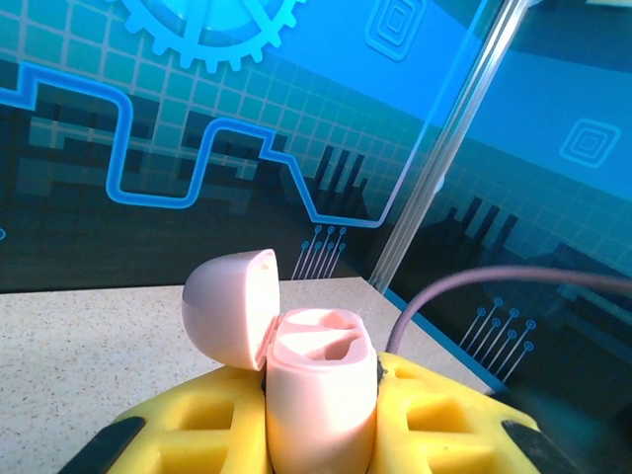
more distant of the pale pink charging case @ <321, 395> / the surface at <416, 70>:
surface at <416, 70>
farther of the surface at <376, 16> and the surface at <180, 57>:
surface at <376, 16>
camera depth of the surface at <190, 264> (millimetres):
658
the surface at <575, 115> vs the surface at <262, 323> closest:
surface at <262, 323>
